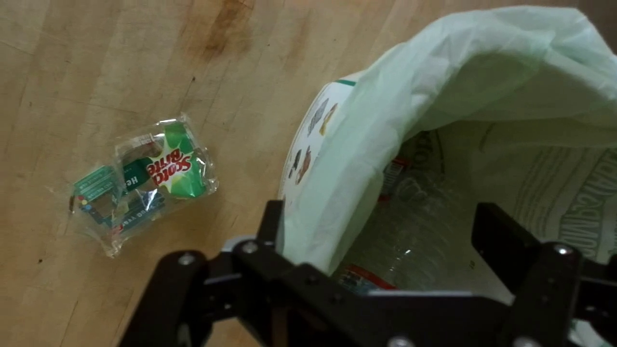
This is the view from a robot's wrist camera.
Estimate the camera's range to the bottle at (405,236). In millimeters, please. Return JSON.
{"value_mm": 269}
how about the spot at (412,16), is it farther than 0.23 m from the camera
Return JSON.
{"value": true}
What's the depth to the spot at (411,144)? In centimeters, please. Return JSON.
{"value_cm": 31.7}
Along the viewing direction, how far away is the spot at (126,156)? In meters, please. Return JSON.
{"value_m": 0.307}
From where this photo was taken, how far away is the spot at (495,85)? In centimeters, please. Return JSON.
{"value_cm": 16.5}
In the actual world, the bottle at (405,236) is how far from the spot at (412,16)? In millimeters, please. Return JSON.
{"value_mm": 214}
